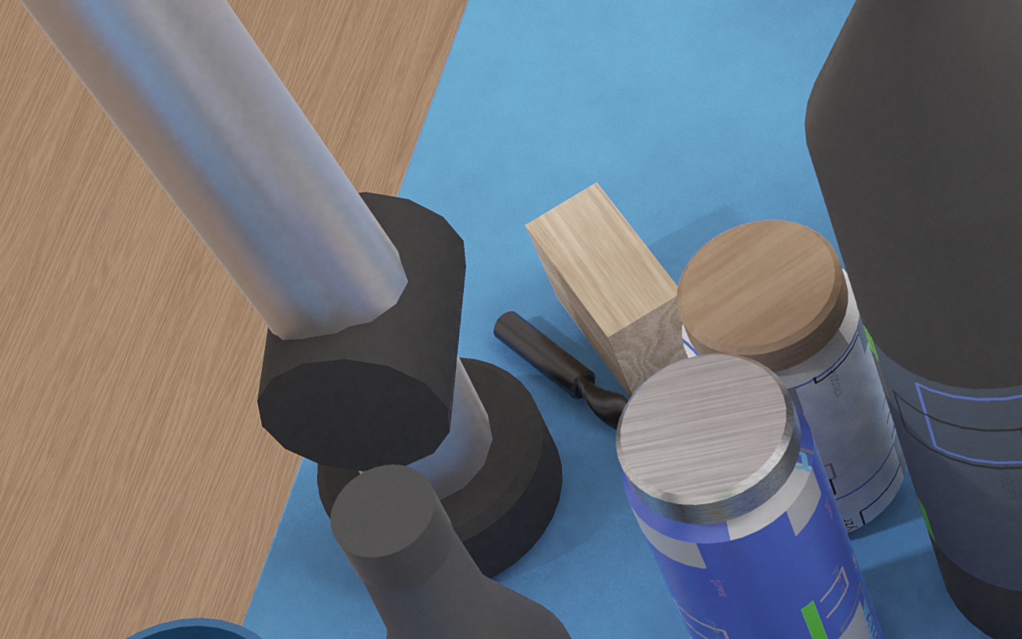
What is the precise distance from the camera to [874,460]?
3.291 feet

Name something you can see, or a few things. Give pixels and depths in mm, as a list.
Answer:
- block (611, 286): 1066 mm

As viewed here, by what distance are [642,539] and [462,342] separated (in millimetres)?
124

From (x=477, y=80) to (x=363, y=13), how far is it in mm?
1327

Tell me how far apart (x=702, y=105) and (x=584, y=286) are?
0.133 m

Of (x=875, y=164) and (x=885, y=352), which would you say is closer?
(x=875, y=164)

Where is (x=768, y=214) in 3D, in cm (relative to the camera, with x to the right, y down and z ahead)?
(9.9, -4.0, 112.6)

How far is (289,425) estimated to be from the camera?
0.991 meters

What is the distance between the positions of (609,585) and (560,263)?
122 mm

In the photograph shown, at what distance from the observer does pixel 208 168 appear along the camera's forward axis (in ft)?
2.959

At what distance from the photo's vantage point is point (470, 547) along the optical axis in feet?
3.407

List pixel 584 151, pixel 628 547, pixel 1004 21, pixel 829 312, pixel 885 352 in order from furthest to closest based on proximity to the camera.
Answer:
1. pixel 584 151
2. pixel 628 547
3. pixel 829 312
4. pixel 885 352
5. pixel 1004 21

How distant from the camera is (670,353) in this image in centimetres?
107.4

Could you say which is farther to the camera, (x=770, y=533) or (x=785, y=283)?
(x=785, y=283)

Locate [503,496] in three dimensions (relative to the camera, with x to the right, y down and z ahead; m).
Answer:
(-0.003, 0.063, 1.037)

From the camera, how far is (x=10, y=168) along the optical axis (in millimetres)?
2532

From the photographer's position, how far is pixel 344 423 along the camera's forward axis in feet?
3.243

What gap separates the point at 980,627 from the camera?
988 mm
